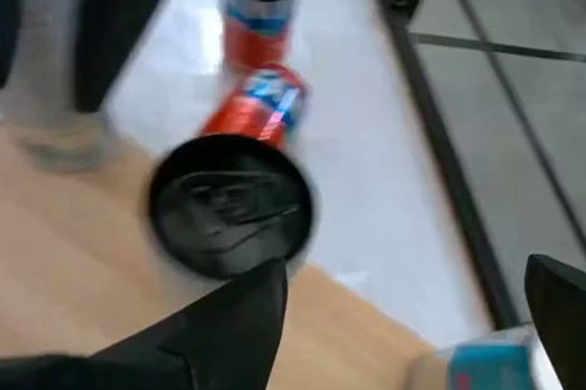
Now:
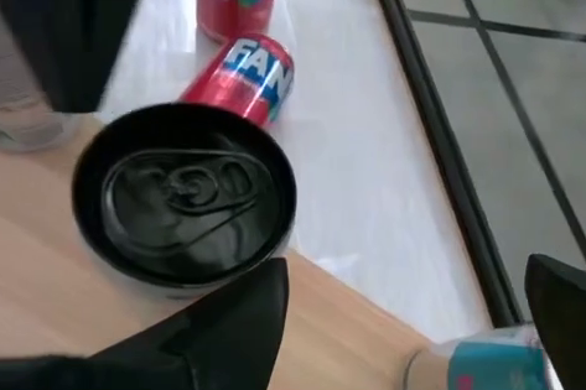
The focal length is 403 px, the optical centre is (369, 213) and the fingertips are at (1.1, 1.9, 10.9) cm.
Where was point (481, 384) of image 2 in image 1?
[477, 382]
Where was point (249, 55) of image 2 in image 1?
[267, 83]
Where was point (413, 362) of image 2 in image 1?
[417, 367]
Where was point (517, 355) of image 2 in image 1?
[507, 355]
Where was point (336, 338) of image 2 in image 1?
[347, 345]
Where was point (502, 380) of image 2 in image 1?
[494, 377]
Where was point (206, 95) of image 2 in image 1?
[229, 120]
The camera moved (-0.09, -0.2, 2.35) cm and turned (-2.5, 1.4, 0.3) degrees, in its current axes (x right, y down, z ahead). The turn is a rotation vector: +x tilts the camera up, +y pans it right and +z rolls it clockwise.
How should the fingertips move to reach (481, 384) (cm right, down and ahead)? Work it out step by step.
In image 1: (477, 382)
Lens distortion: small
Corrected for the turn = (477, 382) rotated by (2.5, -1.4, -0.3) degrees = (466, 360)
Parallax in y = 360 − 384 = -24 px
Pixels from centre = 360 − 213 = 147 px
Depth = (focal length × move down − pixels from centre × move ahead) / parallax = (403 × (-0.2) − 147 × 2.35) / (-24) = (-80.6 − 345.45) / (-24) = -426.05 / (-24) = 17.8 cm
Right of the camera = (x − centre x) × depth / focal length = (481 − 369) × 17.8 / 403 = 4.9 cm
Down from the camera = (y − centre y) × depth / focal length = (384 − 213) × 17.8 / 403 = 7.6 cm
Offset = (right, down, depth) − fingertips = (4.9, 7.6, 17.8) − (1.1, 1.9, 10.9) = (3.8, 5.7, 6.9) cm
Is that point where the fingertips would close? no
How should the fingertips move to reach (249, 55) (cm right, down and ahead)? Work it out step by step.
In image 1: (267, 83)
Lens distortion: small
Corrected for the turn = (267, 83) rotated by (2.5, -1.4, -0.3) degrees = (254, 63)
Parallax in y = 63 − 55 = 8 px, too small to triangulate
Depth ≈ 30.1 cm
Right of the camera = (x − centre x) × depth / focal length = (249 − 369) × 30.1 / 403 = -9.0 cm
Down from the camera = (y − centre y) × depth / focal length = (55 − 213) × 30.1 / 403 = -11.8 cm
Offset = (right, down, depth) − fingertips = (-9.0, -11.8, 30.1) − (1.1, 1.9, 10.9) = (-10.1, -13.7, 19.2) cm
Is that point where the fingertips would close? no
